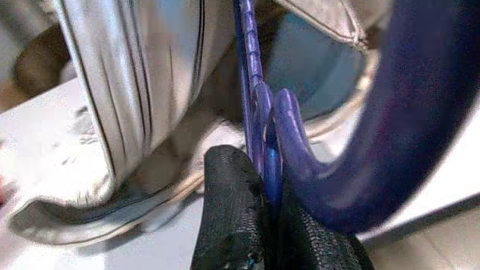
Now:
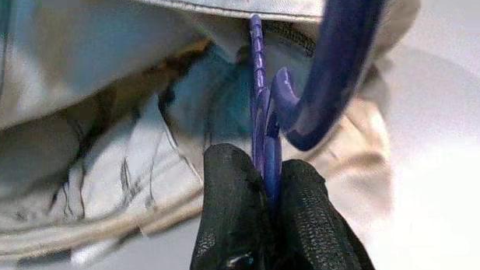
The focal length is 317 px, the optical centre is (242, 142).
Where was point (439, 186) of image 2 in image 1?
hidden
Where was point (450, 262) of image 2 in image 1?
[473, 164]
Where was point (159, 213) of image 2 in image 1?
hidden
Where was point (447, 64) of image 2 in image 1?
hidden
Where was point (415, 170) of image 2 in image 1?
hidden
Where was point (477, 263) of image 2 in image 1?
out of view
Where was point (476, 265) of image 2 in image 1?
out of view
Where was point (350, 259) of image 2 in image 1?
on the gripper
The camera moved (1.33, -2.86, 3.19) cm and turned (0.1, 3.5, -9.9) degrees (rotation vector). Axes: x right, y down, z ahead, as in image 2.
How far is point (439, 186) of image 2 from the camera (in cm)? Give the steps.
Match in image 1: hidden, so can't triangulate
Estimated depth ≈ 21.4 cm
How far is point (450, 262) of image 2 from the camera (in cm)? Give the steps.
Match in image 1: (473, 164)
Lens distortion: small
Without the rotation = (473, 164) rotated by (-0.1, -3.5, 9.9) degrees = (438, 200)
Parallax in y = 200 - 262 = -62 px
Pixels from centre = 200 - 142 = 58 px
Depth = (focal length × move down - pixels from centre × move ahead) / parallax = (317 × (-2.86) - 58 × 3.19) / (-62) = (-906.62 - 185.02) / (-62) = -1091.64 / (-62) = 17.6 cm
